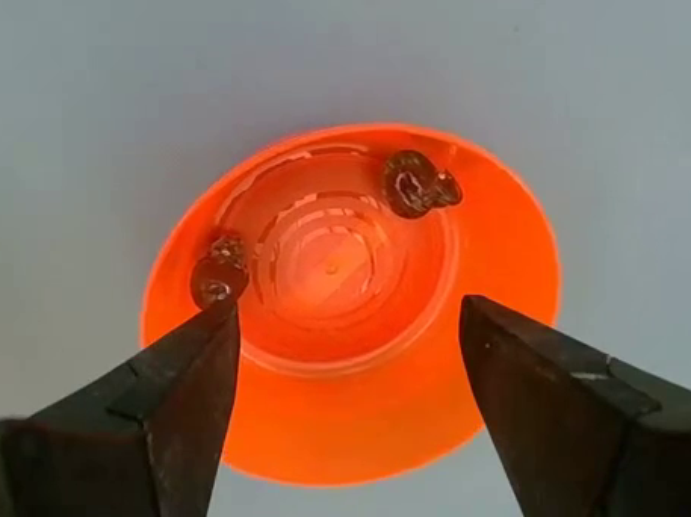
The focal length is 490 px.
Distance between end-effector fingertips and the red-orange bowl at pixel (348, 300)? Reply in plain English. I'd put it at 7 centimetres.
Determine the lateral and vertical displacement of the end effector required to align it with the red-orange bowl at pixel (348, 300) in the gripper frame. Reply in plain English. Move 1 centimetre to the right and 3 centimetres down.
